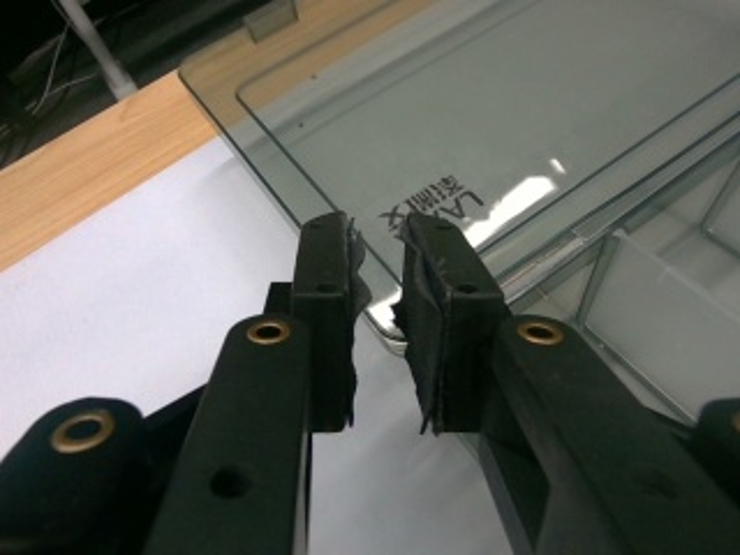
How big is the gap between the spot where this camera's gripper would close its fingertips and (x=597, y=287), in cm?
5.8

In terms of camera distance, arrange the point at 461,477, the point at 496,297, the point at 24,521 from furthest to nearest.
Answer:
the point at 461,477 → the point at 496,297 → the point at 24,521

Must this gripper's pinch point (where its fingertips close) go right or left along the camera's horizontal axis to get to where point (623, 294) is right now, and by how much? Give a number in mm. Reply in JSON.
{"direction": "right", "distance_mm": 59}

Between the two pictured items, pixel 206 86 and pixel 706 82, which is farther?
pixel 206 86

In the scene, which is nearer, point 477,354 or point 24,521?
point 24,521

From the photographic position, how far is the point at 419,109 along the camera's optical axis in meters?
0.200

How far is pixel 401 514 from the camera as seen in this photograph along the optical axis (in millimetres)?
123

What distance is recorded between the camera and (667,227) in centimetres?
15.2

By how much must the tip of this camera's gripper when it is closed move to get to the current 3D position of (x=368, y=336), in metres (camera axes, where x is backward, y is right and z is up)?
(-0.040, 0.001, -0.022)

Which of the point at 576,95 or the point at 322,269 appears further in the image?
the point at 576,95

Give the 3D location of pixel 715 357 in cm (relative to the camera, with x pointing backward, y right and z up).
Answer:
(-10.4, 6.9, -1.6)

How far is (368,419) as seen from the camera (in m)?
0.137

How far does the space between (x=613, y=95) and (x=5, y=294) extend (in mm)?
239

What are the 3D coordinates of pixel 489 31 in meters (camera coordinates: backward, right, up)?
(-0.221, 0.052, 0.107)

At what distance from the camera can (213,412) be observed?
59 millimetres

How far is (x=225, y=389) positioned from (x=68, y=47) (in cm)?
197.1

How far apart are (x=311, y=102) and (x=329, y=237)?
5.11 inches

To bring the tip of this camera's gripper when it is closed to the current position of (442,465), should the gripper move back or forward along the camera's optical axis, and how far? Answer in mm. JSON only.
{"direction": "forward", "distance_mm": 20}

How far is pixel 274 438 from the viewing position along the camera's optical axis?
0.056 metres

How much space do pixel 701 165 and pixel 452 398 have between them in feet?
0.267

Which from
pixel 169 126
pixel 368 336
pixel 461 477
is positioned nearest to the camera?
pixel 461 477

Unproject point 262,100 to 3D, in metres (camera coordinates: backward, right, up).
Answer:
(-0.217, -0.047, 0.077)

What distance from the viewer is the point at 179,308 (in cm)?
16.6

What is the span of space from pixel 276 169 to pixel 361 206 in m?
0.041

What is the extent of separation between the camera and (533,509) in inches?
2.81

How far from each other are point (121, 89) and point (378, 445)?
155.3 centimetres

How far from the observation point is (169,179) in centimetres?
20.2
